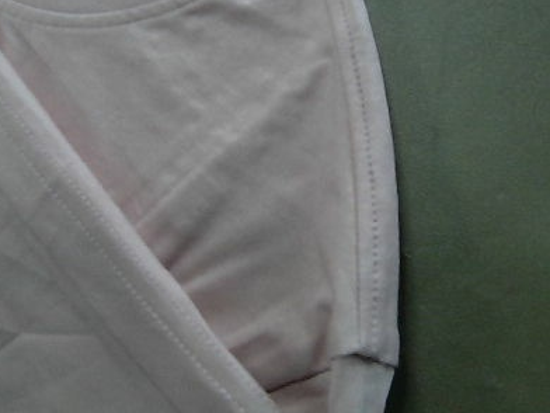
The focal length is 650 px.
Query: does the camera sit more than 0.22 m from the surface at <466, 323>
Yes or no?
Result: no
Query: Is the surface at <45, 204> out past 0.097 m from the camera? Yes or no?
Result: yes
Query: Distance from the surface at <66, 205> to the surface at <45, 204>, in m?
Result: 0.007 m
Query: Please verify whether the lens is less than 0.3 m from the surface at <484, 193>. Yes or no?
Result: yes
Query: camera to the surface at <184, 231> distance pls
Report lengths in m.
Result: 0.193 m
